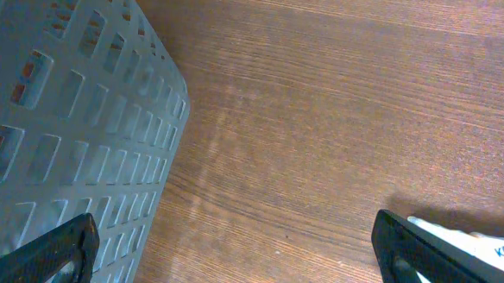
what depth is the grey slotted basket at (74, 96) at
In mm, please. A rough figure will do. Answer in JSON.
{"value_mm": 156}
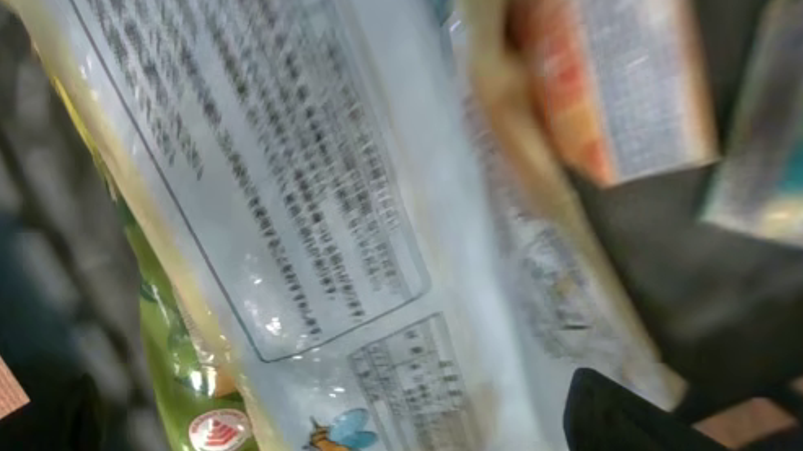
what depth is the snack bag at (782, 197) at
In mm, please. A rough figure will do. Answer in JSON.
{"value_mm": 149}
